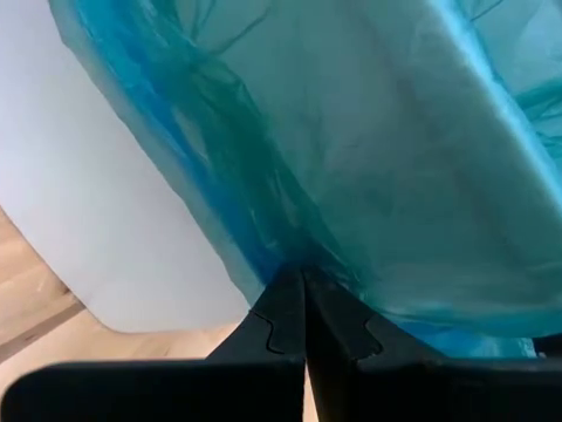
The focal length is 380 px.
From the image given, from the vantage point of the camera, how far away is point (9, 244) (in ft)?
0.83

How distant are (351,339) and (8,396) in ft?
0.16

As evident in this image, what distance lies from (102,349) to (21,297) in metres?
0.07

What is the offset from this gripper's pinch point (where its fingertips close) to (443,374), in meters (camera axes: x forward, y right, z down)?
(-0.073, 0.009, -0.004)

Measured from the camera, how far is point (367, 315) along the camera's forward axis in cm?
7.2

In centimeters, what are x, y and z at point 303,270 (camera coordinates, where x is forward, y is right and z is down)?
(9.9, 0.6, 1.5)

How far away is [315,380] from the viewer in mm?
83

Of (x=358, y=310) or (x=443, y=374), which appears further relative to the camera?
(x=358, y=310)

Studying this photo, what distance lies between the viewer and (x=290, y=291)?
8.3 centimetres

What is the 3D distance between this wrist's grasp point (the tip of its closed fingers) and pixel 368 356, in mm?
52

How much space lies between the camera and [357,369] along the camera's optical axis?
58 millimetres

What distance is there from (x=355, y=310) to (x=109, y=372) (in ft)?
0.17

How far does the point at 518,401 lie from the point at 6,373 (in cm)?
28.7

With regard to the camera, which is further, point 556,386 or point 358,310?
point 358,310

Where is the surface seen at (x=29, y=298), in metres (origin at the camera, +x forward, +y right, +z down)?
(0.251, -0.172, 0.060)

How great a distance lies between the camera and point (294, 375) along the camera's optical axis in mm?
35

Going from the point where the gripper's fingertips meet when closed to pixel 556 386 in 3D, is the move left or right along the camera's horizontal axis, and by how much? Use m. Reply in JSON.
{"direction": "right", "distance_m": 0.020}

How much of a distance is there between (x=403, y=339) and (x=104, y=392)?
0.05 meters

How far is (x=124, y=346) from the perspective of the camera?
0.28m

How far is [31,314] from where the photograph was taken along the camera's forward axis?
0.813 feet

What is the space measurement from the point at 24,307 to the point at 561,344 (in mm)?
602

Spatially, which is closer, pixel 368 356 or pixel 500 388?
pixel 500 388

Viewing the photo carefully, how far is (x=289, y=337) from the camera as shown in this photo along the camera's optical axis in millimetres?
63

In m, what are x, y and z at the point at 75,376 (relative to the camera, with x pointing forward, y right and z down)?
(0.034, -0.019, 0.015)
